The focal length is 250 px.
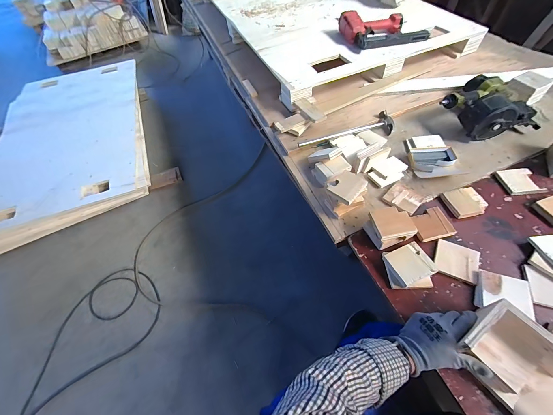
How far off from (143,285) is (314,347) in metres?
0.92

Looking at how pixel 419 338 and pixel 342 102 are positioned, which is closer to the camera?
pixel 419 338

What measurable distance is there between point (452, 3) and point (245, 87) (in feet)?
5.74

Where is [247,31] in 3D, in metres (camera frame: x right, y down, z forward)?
(-0.138, -0.828, 1.153)

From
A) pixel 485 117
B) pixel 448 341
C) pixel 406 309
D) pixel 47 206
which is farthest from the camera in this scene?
pixel 47 206

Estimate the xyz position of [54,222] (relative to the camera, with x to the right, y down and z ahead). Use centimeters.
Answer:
(-115.4, 7.7, 128.0)

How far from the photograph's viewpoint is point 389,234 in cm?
63.7

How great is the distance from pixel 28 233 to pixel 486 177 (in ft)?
6.44

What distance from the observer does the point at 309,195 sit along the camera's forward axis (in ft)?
2.48

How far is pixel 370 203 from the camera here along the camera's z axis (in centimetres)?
72.5

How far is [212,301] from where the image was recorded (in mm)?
1215

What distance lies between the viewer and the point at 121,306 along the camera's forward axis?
1.22 meters

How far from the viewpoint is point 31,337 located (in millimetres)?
1114

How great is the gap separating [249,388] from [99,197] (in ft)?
3.94

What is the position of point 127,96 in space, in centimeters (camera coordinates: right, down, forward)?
(-103.9, -77.6, 171.4)

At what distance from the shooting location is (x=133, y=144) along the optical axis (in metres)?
1.47

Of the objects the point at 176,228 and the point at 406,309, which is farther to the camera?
the point at 176,228

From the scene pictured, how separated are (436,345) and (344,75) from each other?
89.3 cm

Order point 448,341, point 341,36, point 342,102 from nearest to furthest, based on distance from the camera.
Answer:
point 448,341, point 342,102, point 341,36

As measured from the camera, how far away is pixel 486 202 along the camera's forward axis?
2.193ft

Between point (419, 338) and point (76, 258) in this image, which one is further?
point (76, 258)

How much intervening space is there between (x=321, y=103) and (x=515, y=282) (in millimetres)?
757

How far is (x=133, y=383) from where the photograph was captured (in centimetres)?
103.5
